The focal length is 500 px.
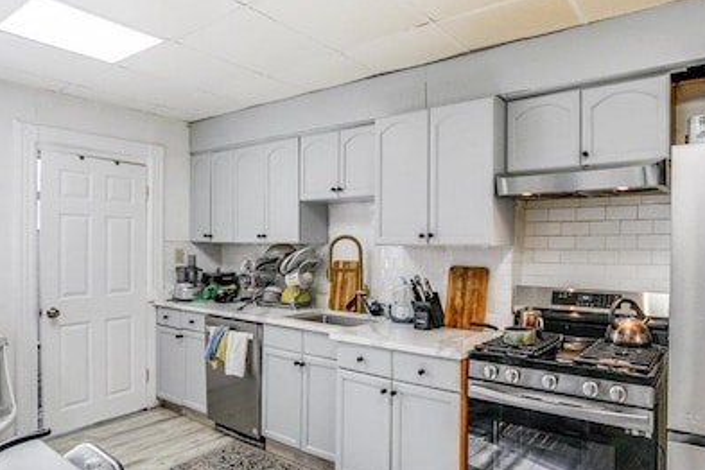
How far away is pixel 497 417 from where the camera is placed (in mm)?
2229

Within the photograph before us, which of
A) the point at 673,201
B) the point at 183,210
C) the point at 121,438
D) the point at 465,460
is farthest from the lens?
the point at 183,210

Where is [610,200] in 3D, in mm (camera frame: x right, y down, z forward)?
(1414, -191, 2582)

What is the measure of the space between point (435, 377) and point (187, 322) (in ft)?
7.99

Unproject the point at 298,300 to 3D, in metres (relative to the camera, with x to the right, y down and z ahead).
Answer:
(-0.40, 0.50, 3.89)

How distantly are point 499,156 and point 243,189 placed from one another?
233cm

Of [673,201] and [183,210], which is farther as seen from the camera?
[183,210]

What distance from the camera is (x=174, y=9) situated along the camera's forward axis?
8.07 feet

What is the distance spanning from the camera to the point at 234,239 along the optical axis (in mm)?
4338

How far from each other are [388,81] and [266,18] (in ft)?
3.20

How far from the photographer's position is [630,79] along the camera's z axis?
2.30 meters

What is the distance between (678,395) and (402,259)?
1989mm

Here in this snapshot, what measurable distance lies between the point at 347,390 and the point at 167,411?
226 cm

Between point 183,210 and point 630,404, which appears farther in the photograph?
point 183,210

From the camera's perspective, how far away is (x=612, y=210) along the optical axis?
2572 millimetres

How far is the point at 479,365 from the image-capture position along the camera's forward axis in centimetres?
230

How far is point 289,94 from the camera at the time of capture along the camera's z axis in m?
3.79

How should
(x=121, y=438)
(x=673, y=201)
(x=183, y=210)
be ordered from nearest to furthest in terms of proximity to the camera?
1. (x=673, y=201)
2. (x=121, y=438)
3. (x=183, y=210)

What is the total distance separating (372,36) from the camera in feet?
8.81

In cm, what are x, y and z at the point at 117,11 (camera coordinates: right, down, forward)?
(-111, -107, 250)

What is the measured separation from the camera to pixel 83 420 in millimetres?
4048

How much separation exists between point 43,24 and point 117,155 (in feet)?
5.36
